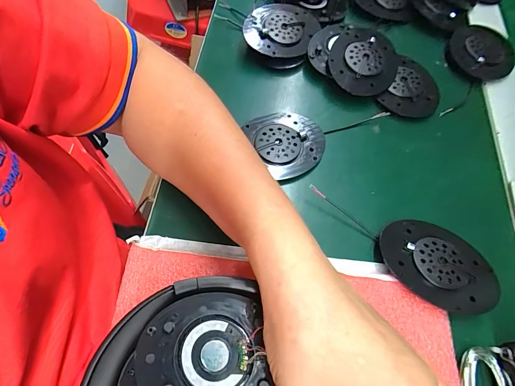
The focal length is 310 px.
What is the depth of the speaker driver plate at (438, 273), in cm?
23.4
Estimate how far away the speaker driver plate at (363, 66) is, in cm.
31.3
